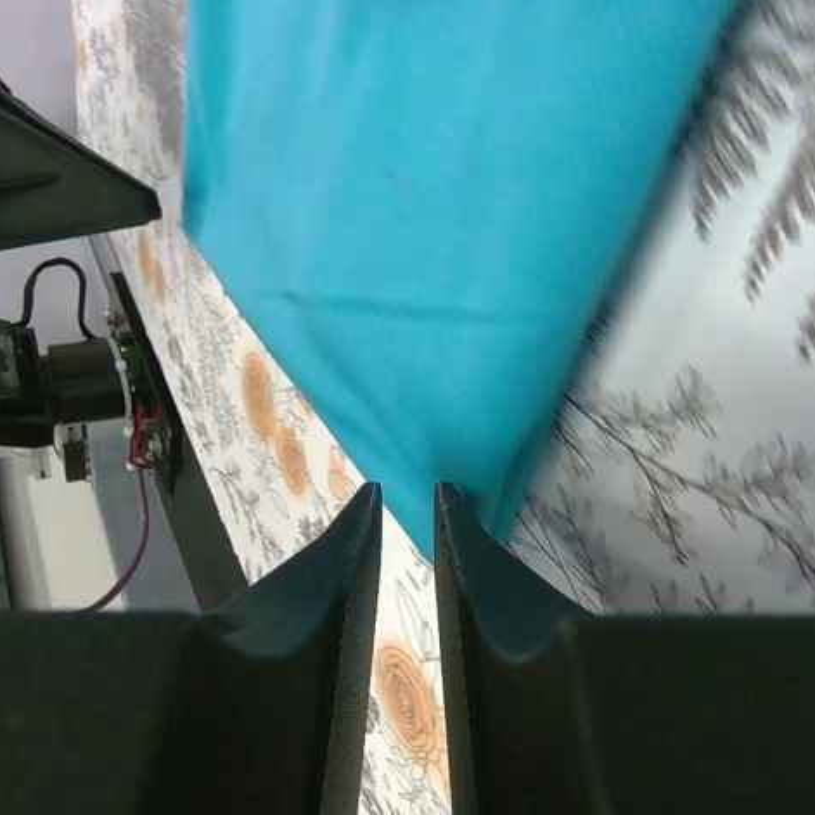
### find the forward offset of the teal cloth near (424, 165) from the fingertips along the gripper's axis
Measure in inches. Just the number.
2.4

